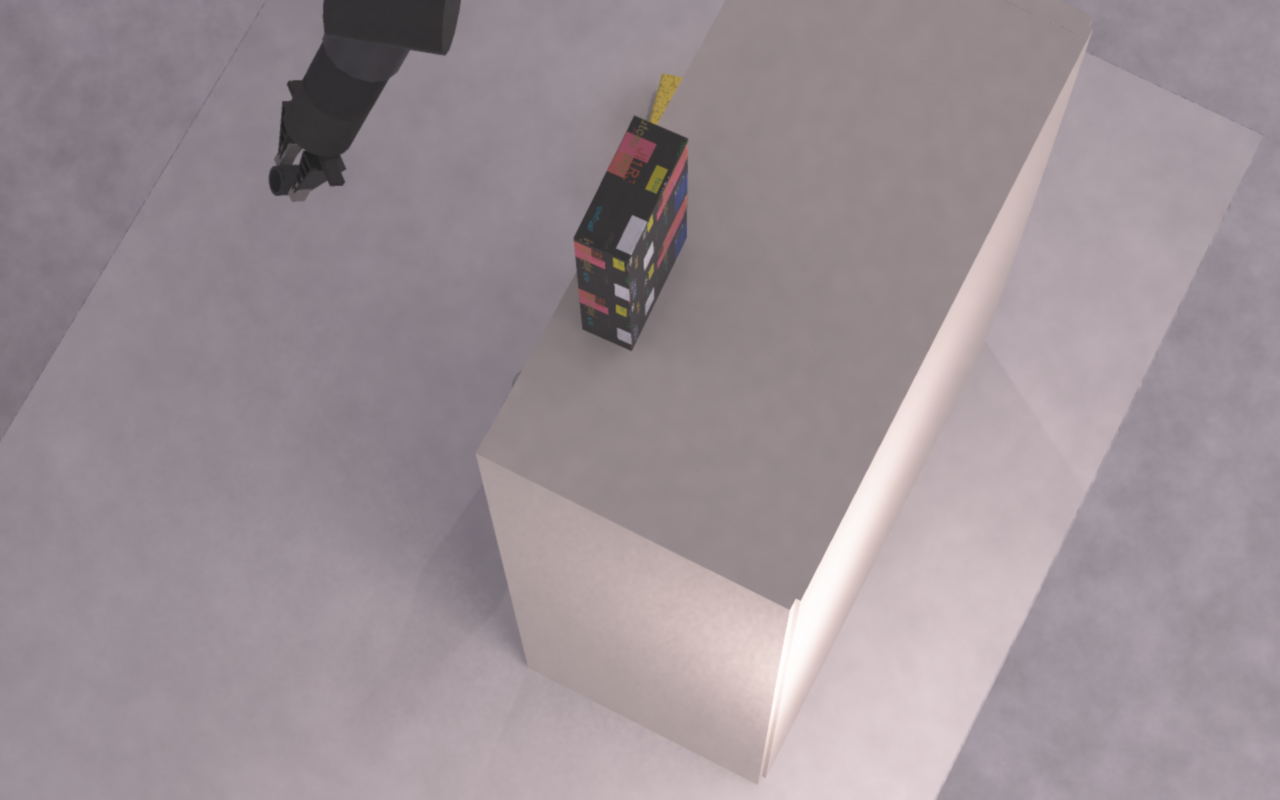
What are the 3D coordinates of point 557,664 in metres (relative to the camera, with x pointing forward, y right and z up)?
(2.563, -0.072, -0.231)

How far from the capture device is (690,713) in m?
2.46

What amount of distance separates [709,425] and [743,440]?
0.03 meters

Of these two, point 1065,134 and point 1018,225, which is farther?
point 1065,134

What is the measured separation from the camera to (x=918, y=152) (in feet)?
6.57

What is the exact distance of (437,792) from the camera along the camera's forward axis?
2.63 metres

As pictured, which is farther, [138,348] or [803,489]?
[138,348]

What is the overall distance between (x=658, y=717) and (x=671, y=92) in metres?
0.60

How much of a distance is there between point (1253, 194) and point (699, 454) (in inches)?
70.67

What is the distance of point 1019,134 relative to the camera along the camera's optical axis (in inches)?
78.92

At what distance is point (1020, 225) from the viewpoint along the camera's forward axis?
233.9 centimetres

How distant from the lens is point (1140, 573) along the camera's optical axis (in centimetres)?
344.0

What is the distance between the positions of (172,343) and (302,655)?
324mm

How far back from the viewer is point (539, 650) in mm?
2542

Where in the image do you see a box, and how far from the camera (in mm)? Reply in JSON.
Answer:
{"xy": [632, 232], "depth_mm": 1790}

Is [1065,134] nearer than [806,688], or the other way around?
[806,688]

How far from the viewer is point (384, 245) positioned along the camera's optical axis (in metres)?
2.77

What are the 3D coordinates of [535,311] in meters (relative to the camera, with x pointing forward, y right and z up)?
(2.755, -0.098, 0.083)
